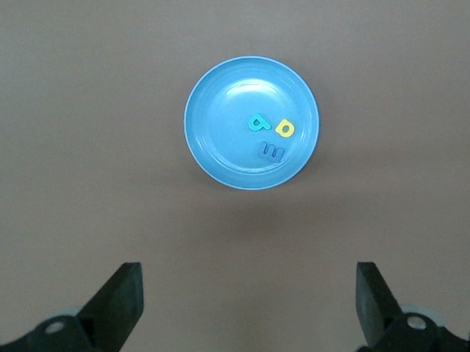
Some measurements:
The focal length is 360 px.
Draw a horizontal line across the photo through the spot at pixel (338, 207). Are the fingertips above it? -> no
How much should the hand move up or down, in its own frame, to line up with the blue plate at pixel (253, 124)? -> up 42 millimeters
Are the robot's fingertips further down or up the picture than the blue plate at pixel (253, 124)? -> down
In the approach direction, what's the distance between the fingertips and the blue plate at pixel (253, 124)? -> 387 millimeters
